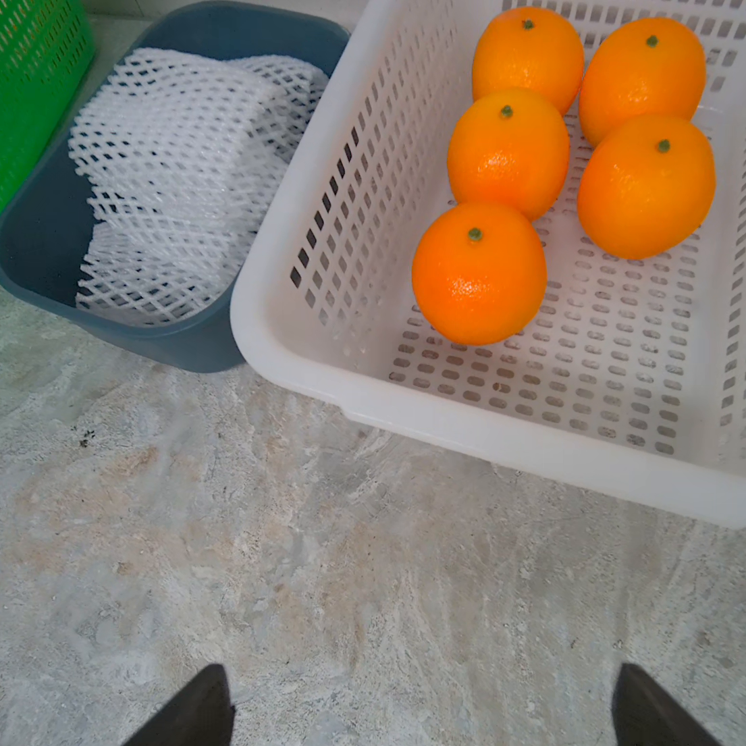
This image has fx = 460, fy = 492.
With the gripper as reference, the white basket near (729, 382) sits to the right.
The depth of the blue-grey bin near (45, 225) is 0.289 m.
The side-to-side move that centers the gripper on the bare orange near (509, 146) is 0.053 m to the right.
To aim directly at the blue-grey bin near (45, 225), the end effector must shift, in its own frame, up.
